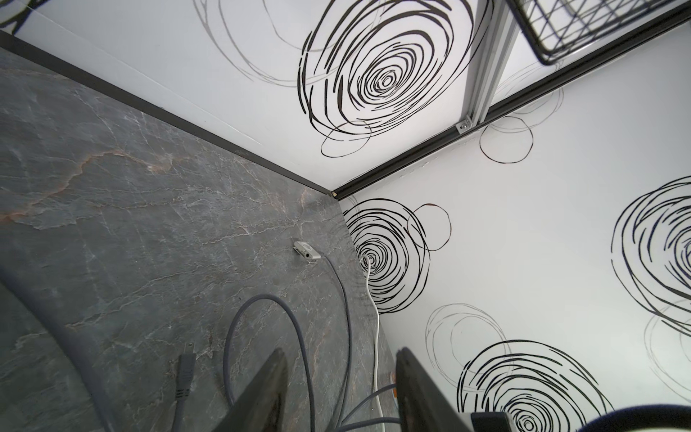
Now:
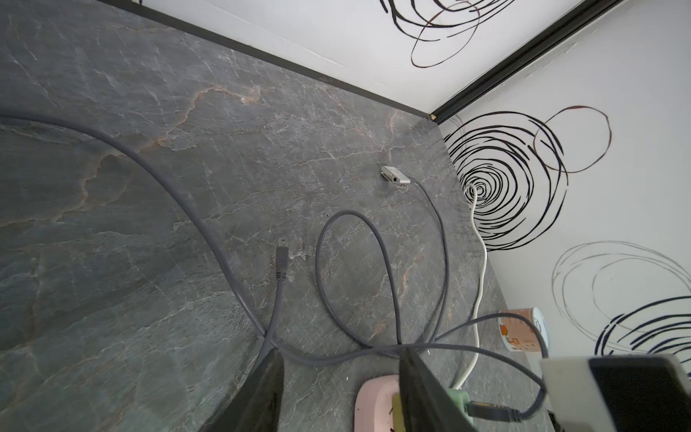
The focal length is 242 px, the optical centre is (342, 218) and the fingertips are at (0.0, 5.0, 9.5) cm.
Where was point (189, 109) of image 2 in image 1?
[73, 175]
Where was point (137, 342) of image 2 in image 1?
out of view
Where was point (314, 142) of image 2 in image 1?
[229, 217]
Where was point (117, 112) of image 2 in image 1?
out of view
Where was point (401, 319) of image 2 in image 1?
[314, 406]
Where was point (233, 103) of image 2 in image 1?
[136, 171]
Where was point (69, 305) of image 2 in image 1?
out of view
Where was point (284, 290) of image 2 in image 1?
[185, 409]
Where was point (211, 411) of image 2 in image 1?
out of view
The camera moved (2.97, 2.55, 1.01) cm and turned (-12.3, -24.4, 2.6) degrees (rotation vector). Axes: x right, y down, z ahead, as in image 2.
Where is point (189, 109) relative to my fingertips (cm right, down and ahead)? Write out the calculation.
Same point in image 1: (73, 175)
Lens distortion: small
With the camera's turn undone = (73, 175) rotated by (12.3, 24.4, -2.6) degrees = (227, 146)
Shift in x = 227 - 189 = 38 px
Pixels from centre = 227 - 342 = -115 px
Depth = (focal length * move right - pixels from centre * move ahead) / shift = (242 * 2.97 - (-115) * 1.01) / 38 = (718.74 - (-116.15)) / 38 = 834.89 / 38 = 22.0 cm
Right of the camera ≈ -13.9 cm
Down from the camera ≈ -9.3 cm
From the fingertips = (right, down, depth) - fingertips = (-13.9, -9.3, 22.0) - (0.0, 5.0, 9.5) = (-13.9, -14.3, 12.5) cm
Between the fingers? no
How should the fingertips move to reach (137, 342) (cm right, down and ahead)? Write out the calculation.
Same point in image 1: out of view, so can't triangulate
Depth by eye ≈ 14.9 cm
Right of the camera ≈ -12.7 cm
Down from the camera ≈ 7.2 cm
From the fingertips = (right, down, depth) - fingertips = (-12.7, 7.2, 14.9) - (0.0, 5.0, 9.5) = (-12.7, 2.2, 5.4) cm
Between the fingers? no
